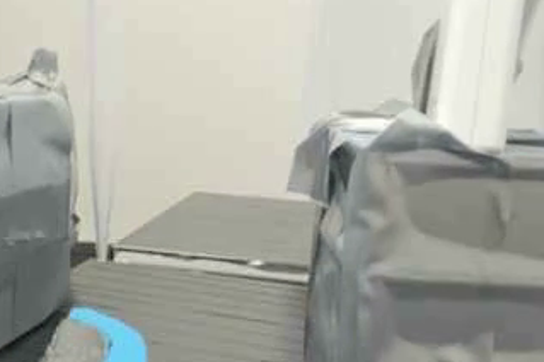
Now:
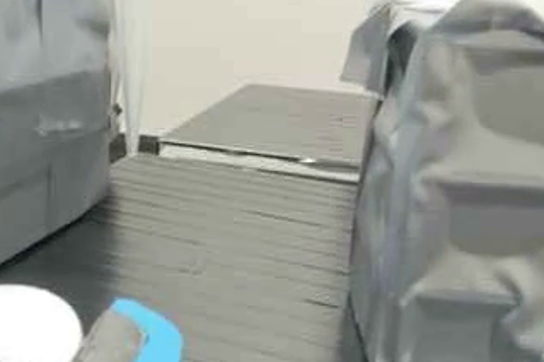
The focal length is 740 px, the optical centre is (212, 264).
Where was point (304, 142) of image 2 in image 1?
[251, 246]
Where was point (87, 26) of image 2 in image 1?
[52, 145]
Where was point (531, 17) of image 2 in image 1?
[450, 139]
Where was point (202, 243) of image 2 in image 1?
[162, 343]
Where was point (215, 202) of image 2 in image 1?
[172, 304]
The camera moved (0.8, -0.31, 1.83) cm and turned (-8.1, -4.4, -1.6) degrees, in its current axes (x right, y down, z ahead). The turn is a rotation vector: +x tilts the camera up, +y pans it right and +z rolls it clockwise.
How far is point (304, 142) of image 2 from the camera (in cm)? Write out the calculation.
In image 1: (251, 246)
Lens distortion: small
Corrected for the turn = (251, 246) rotated by (8.1, 4.4, 1.6) degrees = (311, 142)
Disparity in x = 311 - 304 = 7 px, too small to triangulate
Depth by eye ≈ 51.5 cm
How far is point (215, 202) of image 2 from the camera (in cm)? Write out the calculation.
In image 1: (172, 304)
Lens distortion: small
Corrected for the turn = (172, 304) rotated by (8.1, 4.4, 1.6) degrees = (229, 199)
Disparity in x = 229 - 215 = 14 px
Pixels from centre = 229 - 212 = 17 px
Depth = (focal length × move right - pixels from centre × move ahead) / disparity = (740 × 0.8 - 17 × 1.83) / 14 = (592 - 31.11) / 14 = 560.89 / 14 = 40.1 cm
